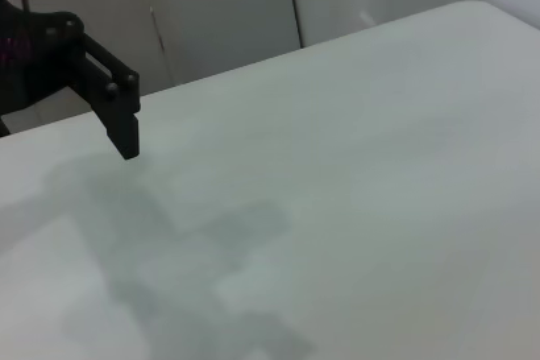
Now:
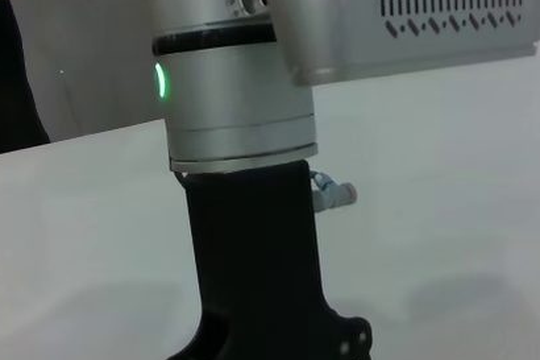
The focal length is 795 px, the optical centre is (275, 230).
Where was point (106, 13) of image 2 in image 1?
[57, 1]
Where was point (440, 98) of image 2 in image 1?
[387, 64]
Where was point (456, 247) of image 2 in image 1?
[406, 206]
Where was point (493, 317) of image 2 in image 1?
[441, 269]
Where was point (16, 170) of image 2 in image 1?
out of view
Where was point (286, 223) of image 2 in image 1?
moved
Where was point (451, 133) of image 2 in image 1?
[398, 98]
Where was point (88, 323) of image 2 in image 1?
[57, 306]
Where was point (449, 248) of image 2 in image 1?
[399, 208]
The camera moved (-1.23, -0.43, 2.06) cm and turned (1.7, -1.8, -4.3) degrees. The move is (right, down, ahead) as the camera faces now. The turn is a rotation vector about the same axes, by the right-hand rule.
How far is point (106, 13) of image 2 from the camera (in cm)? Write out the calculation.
In image 1: (57, 1)
Lens distortion: small
With the camera's turn undone = (57, 1) rotated by (-1.7, 1.8, 4.3) degrees = (102, 14)
Shift in x = 102 − 106 = -4 px, too small to triangulate
Estimated depth ≈ 191.4 cm
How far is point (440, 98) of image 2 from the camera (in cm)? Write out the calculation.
In image 1: (387, 64)
Lens distortion: small
With the camera's turn undone = (387, 64) rotated by (-1.7, 1.8, 4.3) degrees = (423, 97)
Shift in x = 423 − 440 = -17 px
Pixels from centre = 423 − 275 = 148 px
Depth = (focal length × move right − pixels from centre × move ahead) ÷ shift = (795 × (-1.23) − 148 × 2.06) ÷ (-17) = (-977.85 − 304.88) ÷ (-17) = -1282.73 ÷ (-17) = 75.5 cm
